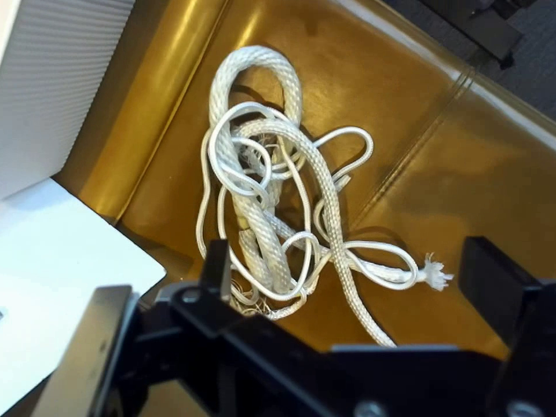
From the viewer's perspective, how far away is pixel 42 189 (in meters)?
0.458

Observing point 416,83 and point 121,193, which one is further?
point 121,193

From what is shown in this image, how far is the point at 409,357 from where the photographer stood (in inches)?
3.69

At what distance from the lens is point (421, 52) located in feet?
1.330

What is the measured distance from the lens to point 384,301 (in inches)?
18.34

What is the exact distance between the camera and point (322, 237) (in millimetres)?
456

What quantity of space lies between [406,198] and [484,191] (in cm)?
7.4

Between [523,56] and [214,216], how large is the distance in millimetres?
1086

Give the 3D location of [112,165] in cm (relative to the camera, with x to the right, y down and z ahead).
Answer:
(-18.0, -4.6, 46.0)

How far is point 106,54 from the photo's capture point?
0.401m

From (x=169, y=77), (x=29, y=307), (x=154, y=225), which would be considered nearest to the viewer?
(x=29, y=307)

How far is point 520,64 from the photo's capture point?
116.0 cm

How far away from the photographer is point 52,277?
15.37 inches

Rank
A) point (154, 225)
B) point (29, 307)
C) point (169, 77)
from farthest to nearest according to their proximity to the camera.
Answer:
point (154, 225) → point (169, 77) → point (29, 307)

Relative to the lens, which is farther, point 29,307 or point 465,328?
point 465,328

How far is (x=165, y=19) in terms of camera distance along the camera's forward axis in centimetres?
40.2

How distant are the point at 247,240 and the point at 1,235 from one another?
23.8 centimetres

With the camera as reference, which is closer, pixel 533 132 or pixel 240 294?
pixel 533 132

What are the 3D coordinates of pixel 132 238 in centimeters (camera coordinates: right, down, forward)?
(-16.6, 3.4, 48.1)

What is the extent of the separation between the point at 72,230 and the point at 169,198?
0.337ft

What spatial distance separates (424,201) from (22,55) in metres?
0.368

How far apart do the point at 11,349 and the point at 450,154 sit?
1.387ft

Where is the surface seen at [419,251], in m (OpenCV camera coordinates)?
(0.147, 0.045, 0.445)
